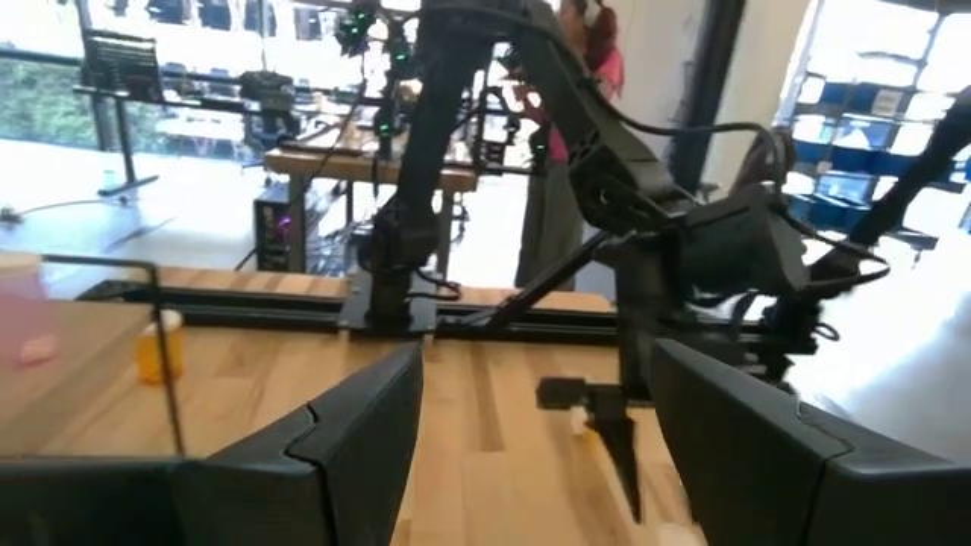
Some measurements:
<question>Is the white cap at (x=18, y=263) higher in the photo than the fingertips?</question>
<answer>Yes.</answer>
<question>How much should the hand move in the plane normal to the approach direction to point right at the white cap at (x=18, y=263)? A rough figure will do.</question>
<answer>The alignment correction needed for the white cap at (x=18, y=263) in gripper coordinates is 262mm to the left and 26mm down.</answer>
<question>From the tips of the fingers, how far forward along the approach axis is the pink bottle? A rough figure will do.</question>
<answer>The forward distance from the fingertips along the tool axis to the pink bottle is 151mm.</answer>
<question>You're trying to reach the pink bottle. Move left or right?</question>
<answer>Relative to the gripper, the pink bottle is on the left.</answer>
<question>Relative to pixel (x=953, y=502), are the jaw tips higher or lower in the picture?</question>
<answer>In the picture, the jaw tips appear higher than pixel (x=953, y=502).</answer>
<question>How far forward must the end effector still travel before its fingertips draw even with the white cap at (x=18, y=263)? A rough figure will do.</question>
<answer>The approach depth from the fingertips to the white cap at (x=18, y=263) is about 149mm.</answer>
